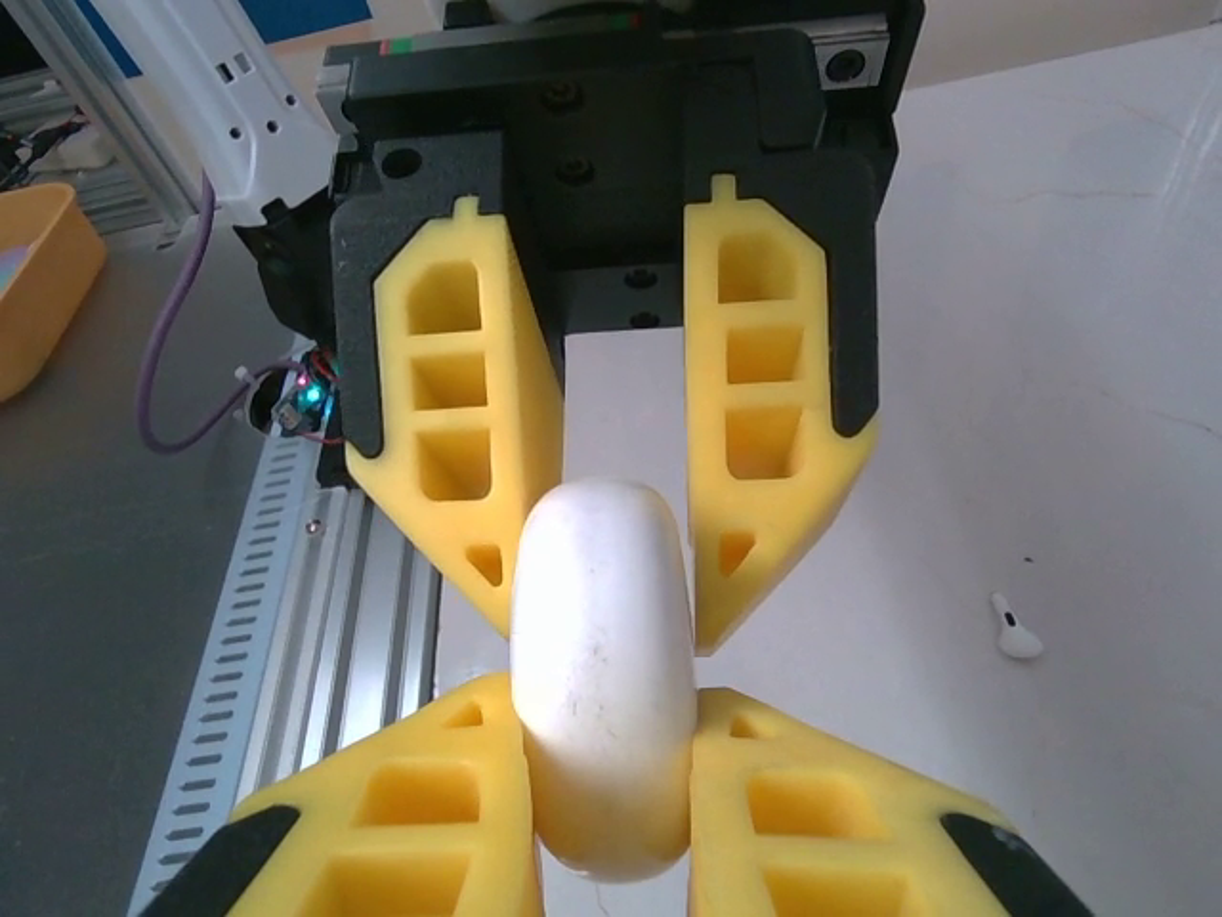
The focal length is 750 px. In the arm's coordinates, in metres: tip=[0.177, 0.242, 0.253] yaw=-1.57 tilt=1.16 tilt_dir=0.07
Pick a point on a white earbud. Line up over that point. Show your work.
White earbud: pixel (1016, 640)
Where the gripper would land: (618, 726)
Offset right in the picture ≈ 0.141 m
Offset up in the picture ≈ 0.115 m
Picture right, in the arm's axes = (cos(yaw), sin(yaw)) = (cos(-1.57), sin(-1.57)) = (0.001, -1.000)
Picture up, in the arm's axes = (-sin(yaw), cos(yaw)) = (1.000, 0.001)
Move = offset right × picture right + offset up × picture up = 0.141 × (0.001, -1.000) + 0.115 × (1.000, 0.001) = (0.115, -0.141) m
Goal = tip + move = (0.177, 0.242) + (0.115, -0.141) = (0.292, 0.101) m
Distance to move = √(0.115² + (-0.141)²) = 0.182 m
Lined up already (within 0.02 m)? 0.182 ≥ 0.02, so no
